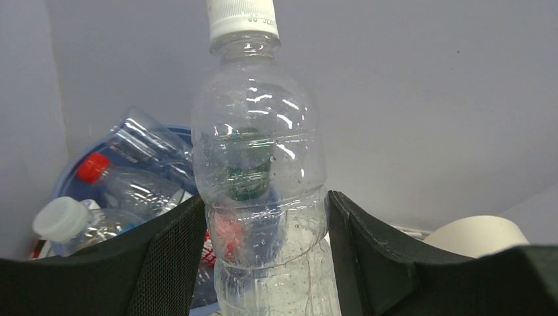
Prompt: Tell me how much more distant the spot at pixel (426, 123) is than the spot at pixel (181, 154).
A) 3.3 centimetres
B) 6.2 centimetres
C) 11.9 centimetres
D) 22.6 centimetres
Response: D

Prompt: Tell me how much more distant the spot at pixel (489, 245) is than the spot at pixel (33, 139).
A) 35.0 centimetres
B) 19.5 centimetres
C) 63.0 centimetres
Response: B

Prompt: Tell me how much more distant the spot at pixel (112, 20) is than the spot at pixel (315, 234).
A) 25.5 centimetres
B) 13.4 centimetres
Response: A

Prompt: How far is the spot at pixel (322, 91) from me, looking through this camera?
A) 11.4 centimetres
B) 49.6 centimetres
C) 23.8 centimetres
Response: B

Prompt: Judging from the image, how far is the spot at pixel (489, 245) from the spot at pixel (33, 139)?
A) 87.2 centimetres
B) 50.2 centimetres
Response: A

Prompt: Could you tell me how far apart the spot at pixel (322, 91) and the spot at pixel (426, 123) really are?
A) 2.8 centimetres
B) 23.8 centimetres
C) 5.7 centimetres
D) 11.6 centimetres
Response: B

